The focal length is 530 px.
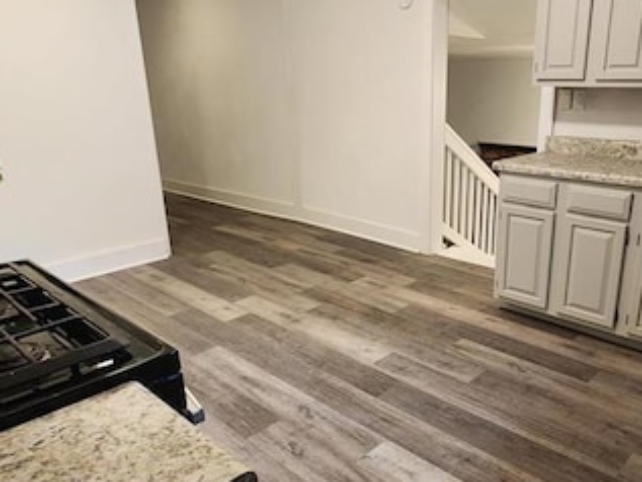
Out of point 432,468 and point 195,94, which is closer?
point 432,468

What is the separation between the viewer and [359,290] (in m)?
3.57

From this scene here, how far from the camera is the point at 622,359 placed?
2433mm

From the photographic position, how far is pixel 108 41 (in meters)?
4.01

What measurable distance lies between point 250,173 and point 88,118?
1.99 m

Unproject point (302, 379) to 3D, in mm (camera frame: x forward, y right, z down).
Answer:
(2546, -63, 669)

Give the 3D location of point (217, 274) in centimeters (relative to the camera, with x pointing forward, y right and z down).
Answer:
(404, -70, 26)

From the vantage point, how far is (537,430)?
199 cm

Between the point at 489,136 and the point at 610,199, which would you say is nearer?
the point at 610,199

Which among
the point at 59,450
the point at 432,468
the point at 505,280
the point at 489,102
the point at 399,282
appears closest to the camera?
the point at 59,450

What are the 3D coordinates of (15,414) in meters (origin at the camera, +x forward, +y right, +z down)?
(0.77, -0.40, 0.24)

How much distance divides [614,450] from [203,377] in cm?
185

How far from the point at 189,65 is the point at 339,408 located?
16.4 ft

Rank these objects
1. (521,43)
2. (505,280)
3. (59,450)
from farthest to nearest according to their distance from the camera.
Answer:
(521,43)
(505,280)
(59,450)

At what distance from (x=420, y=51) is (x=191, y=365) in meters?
2.64

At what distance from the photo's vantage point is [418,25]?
151 inches

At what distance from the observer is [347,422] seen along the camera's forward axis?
219 cm

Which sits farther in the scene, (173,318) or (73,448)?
(173,318)

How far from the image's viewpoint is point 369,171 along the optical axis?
445 cm

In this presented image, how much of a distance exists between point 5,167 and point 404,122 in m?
2.62

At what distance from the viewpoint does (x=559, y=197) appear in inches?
103

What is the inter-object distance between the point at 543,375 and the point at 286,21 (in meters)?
3.83

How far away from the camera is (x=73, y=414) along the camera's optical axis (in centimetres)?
78
